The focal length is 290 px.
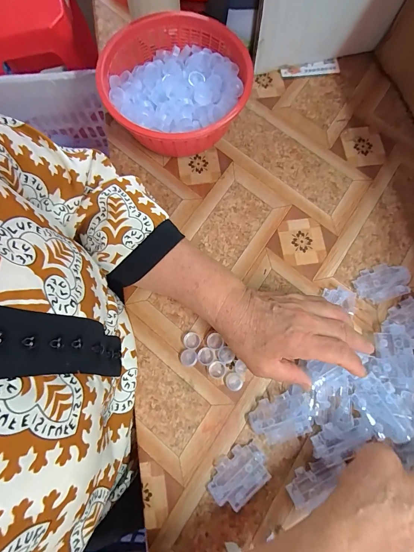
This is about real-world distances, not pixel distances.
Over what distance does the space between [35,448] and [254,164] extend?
15.48 inches

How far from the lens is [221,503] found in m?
0.31

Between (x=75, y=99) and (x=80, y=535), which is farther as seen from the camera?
(x=75, y=99)

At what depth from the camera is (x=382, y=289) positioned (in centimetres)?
36.0

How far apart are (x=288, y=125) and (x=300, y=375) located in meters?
0.35

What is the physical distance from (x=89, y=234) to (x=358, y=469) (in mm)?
352

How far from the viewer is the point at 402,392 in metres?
0.32

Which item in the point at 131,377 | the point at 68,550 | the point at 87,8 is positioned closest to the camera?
the point at 68,550

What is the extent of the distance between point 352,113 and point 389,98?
0.05 metres

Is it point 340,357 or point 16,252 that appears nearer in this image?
point 16,252

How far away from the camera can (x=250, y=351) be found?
0.962 feet

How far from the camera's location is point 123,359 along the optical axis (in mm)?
318

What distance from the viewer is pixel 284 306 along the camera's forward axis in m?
0.30

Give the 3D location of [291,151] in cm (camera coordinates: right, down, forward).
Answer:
(12.1, -17.8, 41.9)

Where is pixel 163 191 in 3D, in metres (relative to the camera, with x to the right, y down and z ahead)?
(-0.060, -0.117, 0.404)

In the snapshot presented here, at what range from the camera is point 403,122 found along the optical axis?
16.51 inches

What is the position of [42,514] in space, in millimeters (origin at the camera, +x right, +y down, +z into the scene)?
(-103, 150, 184)

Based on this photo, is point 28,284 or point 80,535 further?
point 80,535

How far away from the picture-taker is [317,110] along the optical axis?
43.5 cm

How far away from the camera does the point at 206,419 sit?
33.6cm

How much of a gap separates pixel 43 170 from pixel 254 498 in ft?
1.32

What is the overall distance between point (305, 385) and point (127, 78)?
0.44 metres

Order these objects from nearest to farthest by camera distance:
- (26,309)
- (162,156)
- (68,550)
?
(26,309)
(68,550)
(162,156)
